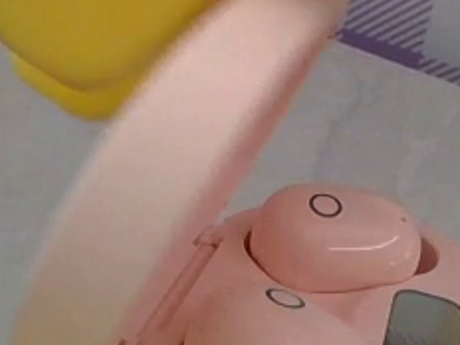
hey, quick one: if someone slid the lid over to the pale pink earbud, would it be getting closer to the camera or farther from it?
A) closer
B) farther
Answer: B)
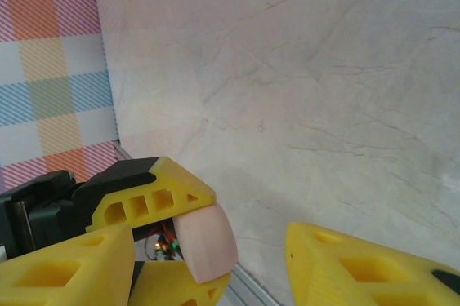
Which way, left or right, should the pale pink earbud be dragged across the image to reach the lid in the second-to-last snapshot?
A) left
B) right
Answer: A)
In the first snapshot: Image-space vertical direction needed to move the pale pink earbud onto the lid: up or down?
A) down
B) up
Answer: B)
